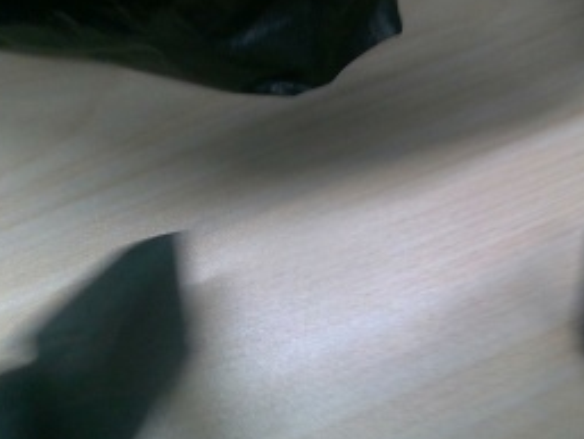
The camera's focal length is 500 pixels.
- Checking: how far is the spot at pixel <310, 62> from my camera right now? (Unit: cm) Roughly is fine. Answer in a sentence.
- By my estimate, the spot at pixel <310, 62> is 13cm from the camera.
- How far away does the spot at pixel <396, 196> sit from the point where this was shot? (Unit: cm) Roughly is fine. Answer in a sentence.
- The range from the camera to the spot at pixel <396, 196> is 13cm.
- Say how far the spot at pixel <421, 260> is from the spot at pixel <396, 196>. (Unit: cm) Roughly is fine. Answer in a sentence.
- Measured in 3D, the distance from the spot at pixel <421, 260> to the spot at pixel <396, 196> is 2cm.
